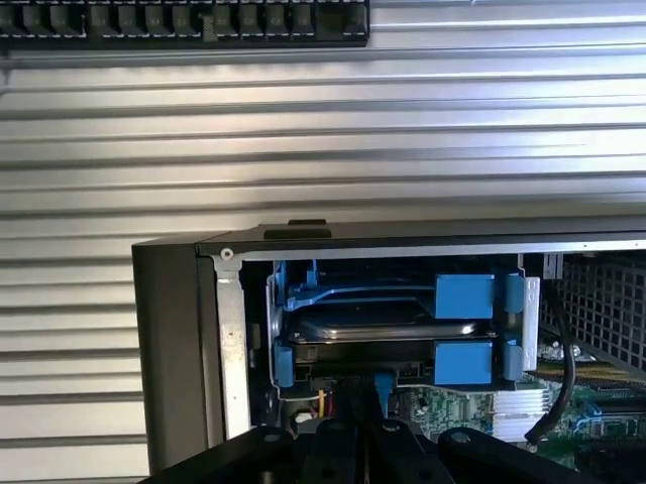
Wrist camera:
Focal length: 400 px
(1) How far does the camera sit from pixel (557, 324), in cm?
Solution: 24.2 cm
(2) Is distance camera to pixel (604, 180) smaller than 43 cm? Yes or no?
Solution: Yes
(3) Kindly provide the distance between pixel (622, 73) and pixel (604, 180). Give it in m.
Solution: 0.090 m
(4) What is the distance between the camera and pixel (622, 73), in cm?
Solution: 32.8 cm
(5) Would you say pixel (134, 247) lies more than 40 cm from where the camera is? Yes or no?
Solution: No
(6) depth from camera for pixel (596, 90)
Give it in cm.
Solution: 32.9 cm
